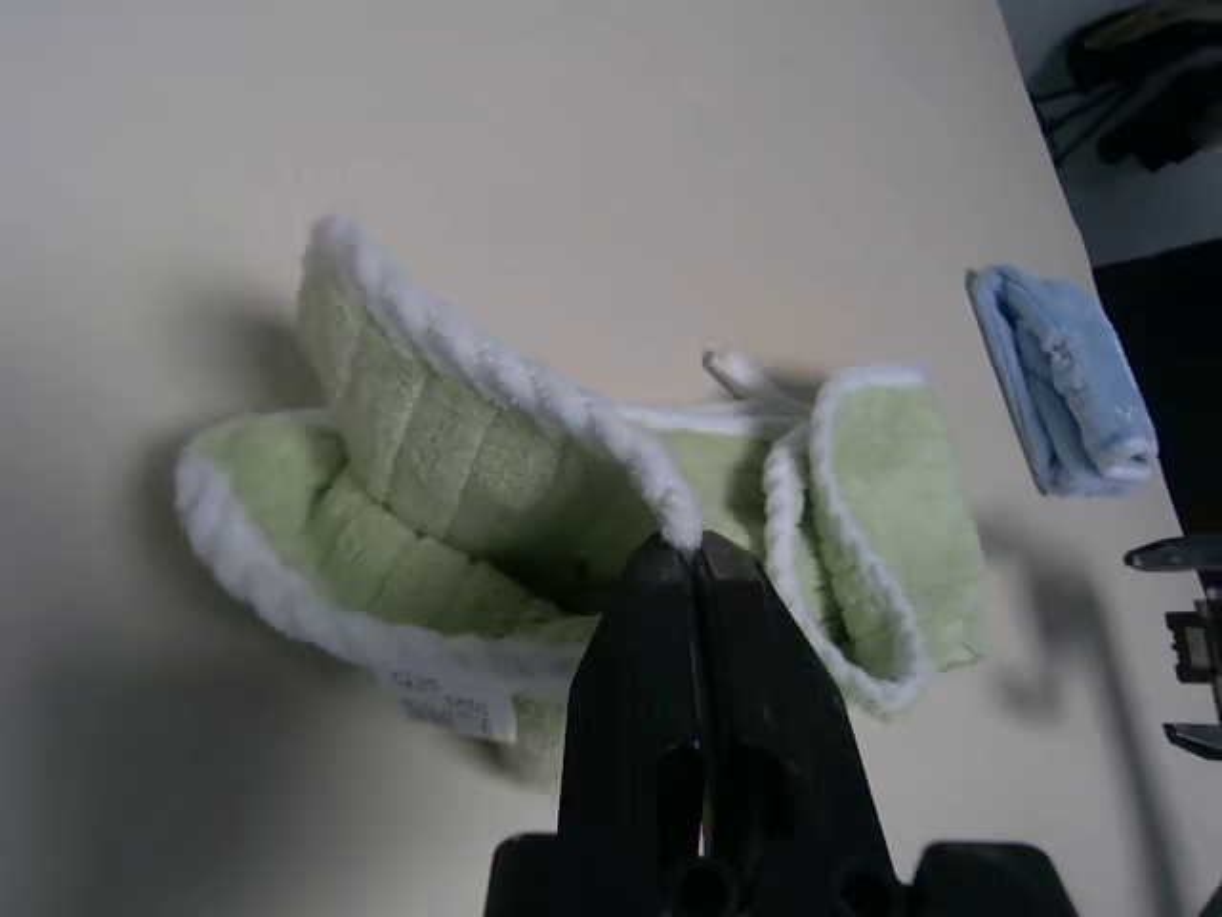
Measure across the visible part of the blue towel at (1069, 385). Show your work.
True span ≈ 15.4 cm
Edge pixels: (1029, 274), (1108, 493)
Apparent span = √((1108 − 1029)² + (493 − 274)²) = 233 px
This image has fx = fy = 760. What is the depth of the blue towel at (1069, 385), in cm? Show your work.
Depth = focal length × true span ÷ apparent span = 760 × 15.4 ÷ 233 = 50.2 cm
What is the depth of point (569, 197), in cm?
27.2
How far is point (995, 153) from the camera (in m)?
0.666
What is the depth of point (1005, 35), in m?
0.839
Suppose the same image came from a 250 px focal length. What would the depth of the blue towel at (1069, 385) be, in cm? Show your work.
Depth = focal length × true span ÷ apparent span = 250 × 15.4 ÷ 233 = 16.5 cm
